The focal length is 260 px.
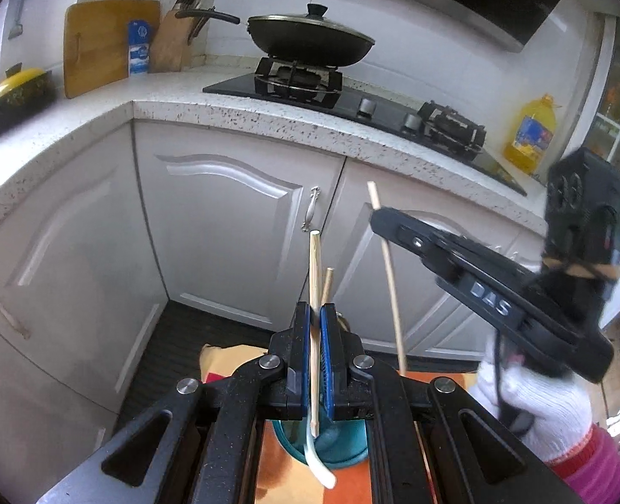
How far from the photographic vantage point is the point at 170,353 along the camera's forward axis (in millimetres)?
763

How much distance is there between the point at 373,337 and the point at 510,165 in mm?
793

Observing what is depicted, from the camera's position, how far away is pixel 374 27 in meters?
0.632

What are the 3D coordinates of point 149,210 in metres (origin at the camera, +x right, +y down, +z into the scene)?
(-0.406, -0.105, 0.574)

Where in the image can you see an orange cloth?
(291, 495)

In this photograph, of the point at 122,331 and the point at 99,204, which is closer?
the point at 99,204

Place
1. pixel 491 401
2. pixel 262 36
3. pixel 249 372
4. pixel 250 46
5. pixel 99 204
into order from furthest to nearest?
pixel 250 46 → pixel 262 36 → pixel 99 204 → pixel 491 401 → pixel 249 372

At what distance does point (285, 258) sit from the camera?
0.623m

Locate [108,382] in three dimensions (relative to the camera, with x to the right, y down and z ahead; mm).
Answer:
(-544, 353, 491)

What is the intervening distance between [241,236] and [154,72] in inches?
24.74

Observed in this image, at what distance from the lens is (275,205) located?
52.1 cm

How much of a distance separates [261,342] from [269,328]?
7.1 centimetres

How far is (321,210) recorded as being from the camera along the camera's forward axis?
516 mm

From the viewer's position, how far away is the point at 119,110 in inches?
13.23

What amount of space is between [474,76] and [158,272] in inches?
51.47

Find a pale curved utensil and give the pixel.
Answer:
(316, 460)

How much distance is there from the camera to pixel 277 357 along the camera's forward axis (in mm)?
82

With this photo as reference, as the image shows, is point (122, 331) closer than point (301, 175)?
No

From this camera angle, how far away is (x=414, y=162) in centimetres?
39.4
